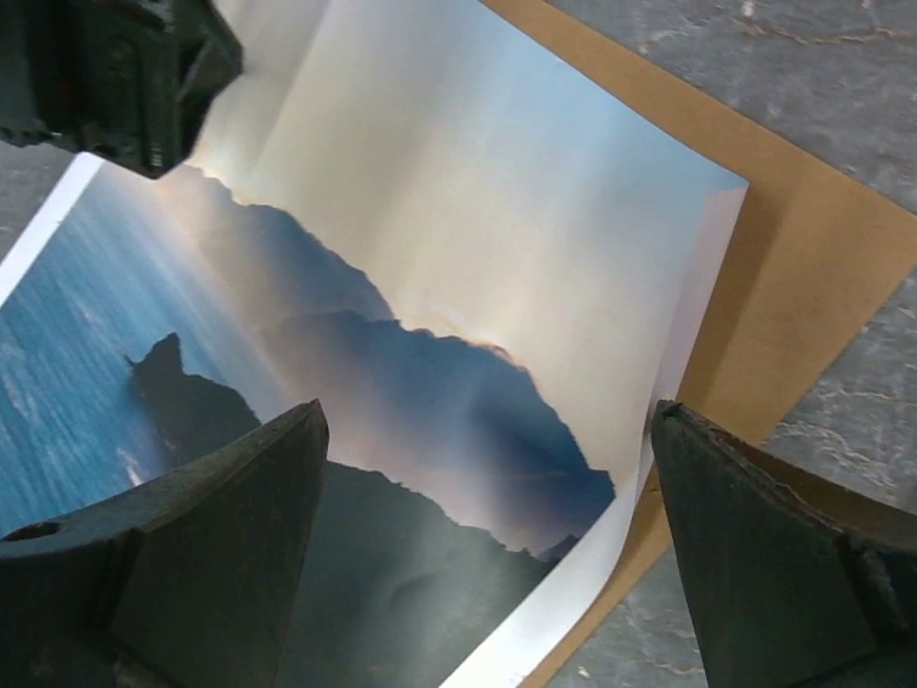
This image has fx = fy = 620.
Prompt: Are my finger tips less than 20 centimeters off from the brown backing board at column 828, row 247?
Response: Yes.

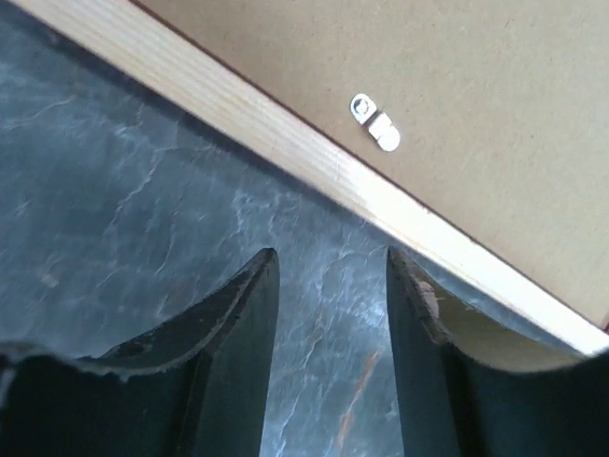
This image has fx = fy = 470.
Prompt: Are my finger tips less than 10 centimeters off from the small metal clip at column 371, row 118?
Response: Yes.

